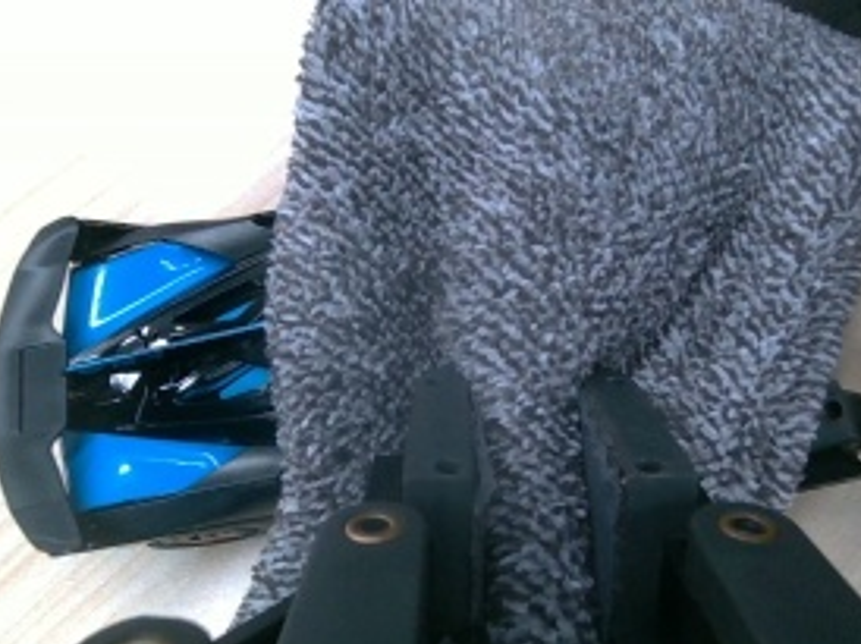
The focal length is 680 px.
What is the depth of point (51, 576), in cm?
15.2
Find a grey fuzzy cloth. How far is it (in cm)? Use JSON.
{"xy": [589, 164], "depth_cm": 9.9}
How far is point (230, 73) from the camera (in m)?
0.190
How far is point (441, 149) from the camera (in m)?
0.105
